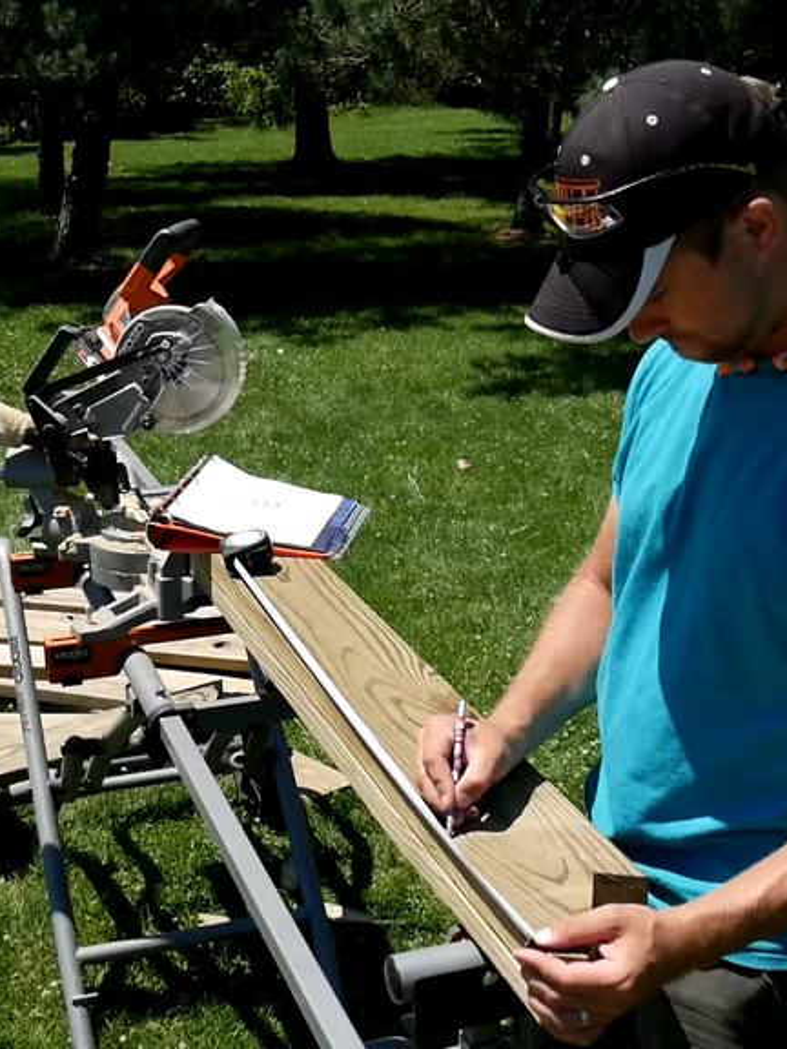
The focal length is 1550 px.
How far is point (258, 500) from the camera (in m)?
3.10
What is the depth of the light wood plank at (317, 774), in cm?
480.1
